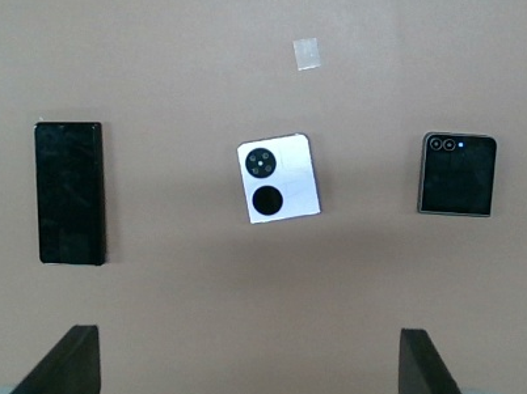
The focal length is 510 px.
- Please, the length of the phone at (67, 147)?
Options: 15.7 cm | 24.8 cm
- 15.7 cm
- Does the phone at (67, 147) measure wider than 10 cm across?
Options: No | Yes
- No
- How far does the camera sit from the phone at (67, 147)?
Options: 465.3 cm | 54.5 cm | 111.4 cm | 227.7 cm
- 54.5 cm
